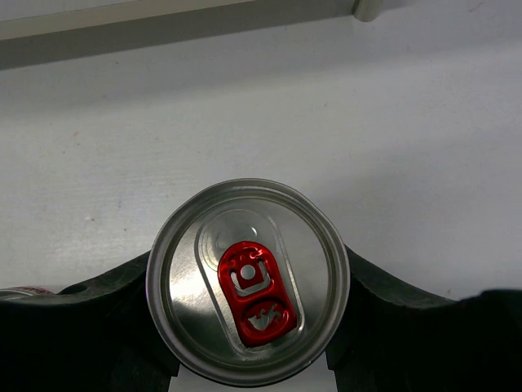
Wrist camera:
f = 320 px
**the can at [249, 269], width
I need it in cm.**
Around 5.1 centimeters.

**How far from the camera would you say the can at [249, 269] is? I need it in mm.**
Around 82 millimeters.

